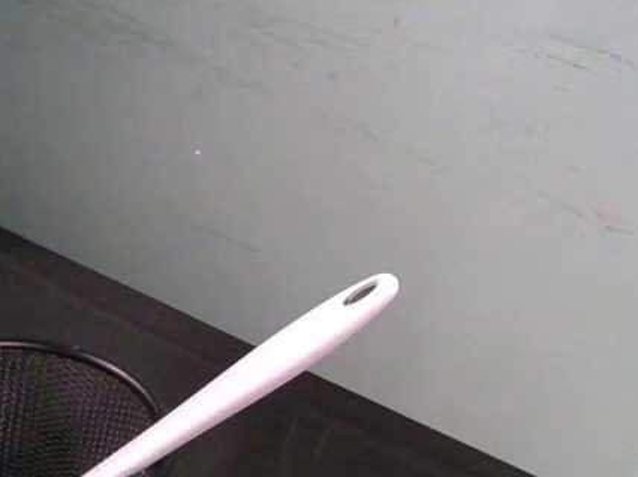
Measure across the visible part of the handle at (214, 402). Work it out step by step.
True size ≈ 1.0 cm
Opposite edges: (204, 387), (225, 418)
Size in pixels = √((225 − 204)² + (418 − 387)²) = 37 px
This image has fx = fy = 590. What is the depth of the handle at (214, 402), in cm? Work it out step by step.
Depth = focal length × true size ÷ size in pixels = 590 × 1.0 ÷ 37 = 15.9 cm
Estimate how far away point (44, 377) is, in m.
0.210
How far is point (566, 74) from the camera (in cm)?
58.8
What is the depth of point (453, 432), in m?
0.769
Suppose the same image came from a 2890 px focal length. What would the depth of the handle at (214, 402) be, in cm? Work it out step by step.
Depth = focal length × true size ÷ size in pixels = 2890 × 1.0 ÷ 37 = 78.1 cm
